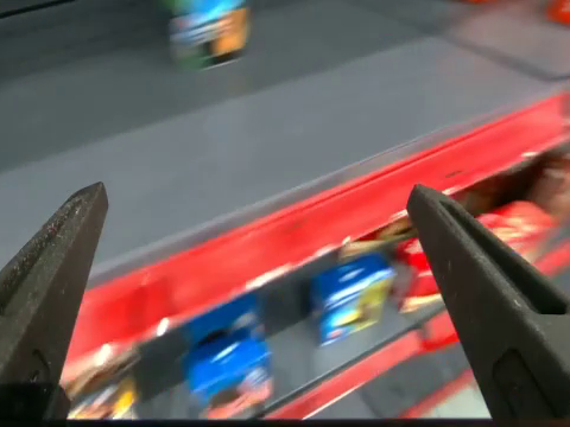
Prompt: Which side edge of the frame is the snack box at column 518, row 221 farthest from: right or left?
Response: left

Prompt: The snack box at column 518, row 221 sits toward which compass direction, west or east, if this photo was taken with the camera level and looking north?
Response: east

